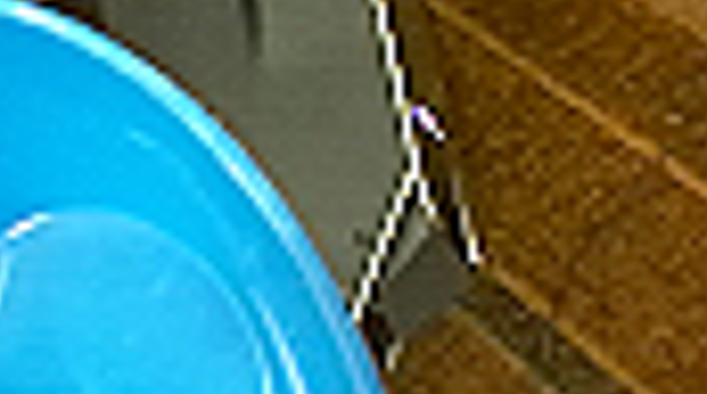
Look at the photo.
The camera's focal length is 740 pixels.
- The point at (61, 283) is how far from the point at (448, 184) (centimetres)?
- 46.8 cm or so.
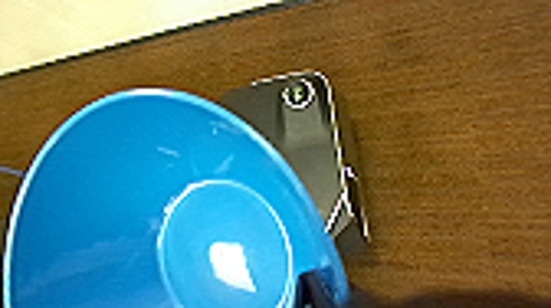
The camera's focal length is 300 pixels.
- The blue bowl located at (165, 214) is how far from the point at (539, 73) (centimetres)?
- 86.8 cm or so.
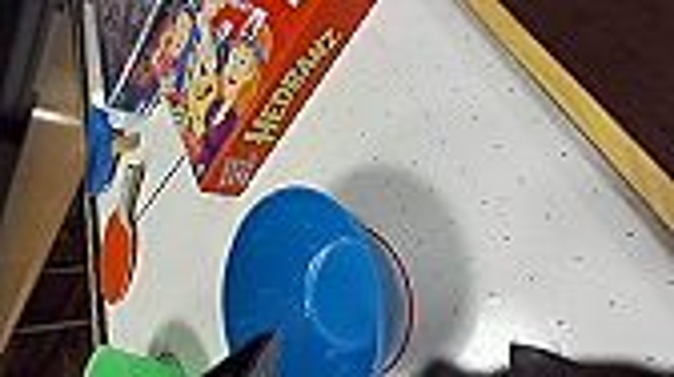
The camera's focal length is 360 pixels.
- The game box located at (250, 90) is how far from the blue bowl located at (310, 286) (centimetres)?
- 18.2 cm or so.
